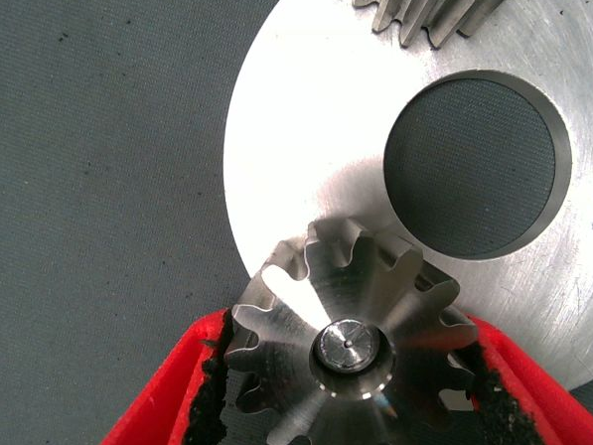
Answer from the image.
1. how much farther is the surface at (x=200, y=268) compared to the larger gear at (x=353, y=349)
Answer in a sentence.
The front-to-back separation from the larger gear at (x=353, y=349) back to the surface at (x=200, y=268) is 0.038 m.
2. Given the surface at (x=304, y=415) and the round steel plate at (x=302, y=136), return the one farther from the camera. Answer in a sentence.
Of the two, the surface at (x=304, y=415) and the round steel plate at (x=302, y=136), the farther is the round steel plate at (x=302, y=136).
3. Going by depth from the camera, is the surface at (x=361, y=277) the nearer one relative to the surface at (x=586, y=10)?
yes
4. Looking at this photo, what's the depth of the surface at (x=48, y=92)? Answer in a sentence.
The surface at (x=48, y=92) is at a depth of 0.115 m.
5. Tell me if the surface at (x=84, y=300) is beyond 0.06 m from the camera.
yes
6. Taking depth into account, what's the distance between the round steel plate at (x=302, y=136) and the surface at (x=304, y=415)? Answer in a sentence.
The round steel plate at (x=302, y=136) and the surface at (x=304, y=415) are 0.069 m apart.
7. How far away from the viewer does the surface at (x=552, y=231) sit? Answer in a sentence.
From the lens, the surface at (x=552, y=231) is about 0.106 m away.
